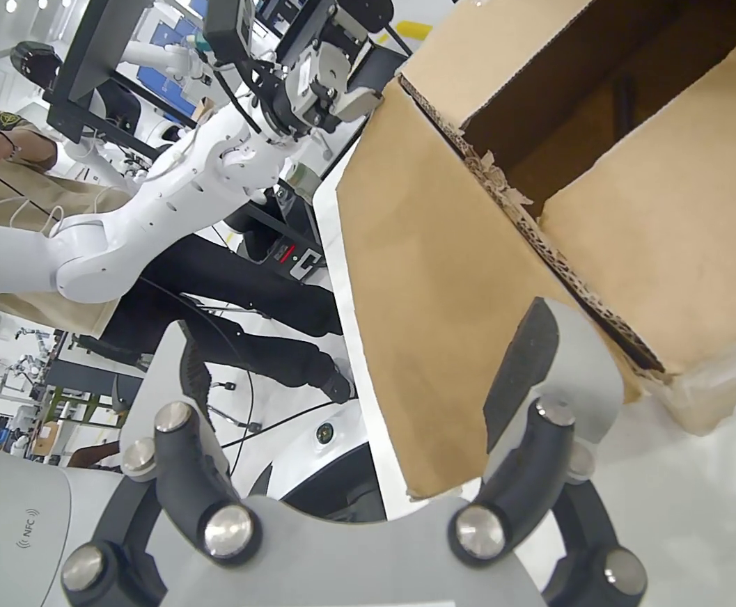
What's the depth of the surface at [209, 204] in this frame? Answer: 46.9 centimeters
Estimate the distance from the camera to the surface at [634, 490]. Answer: 21.5 centimeters
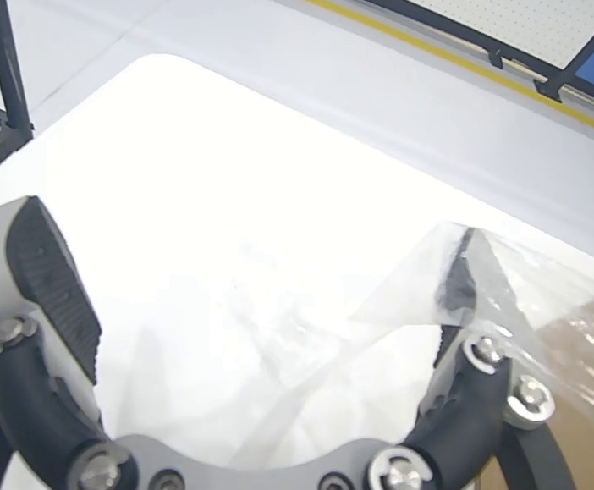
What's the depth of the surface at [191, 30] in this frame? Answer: 140.0 centimeters
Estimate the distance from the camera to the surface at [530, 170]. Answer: 159.3 centimeters
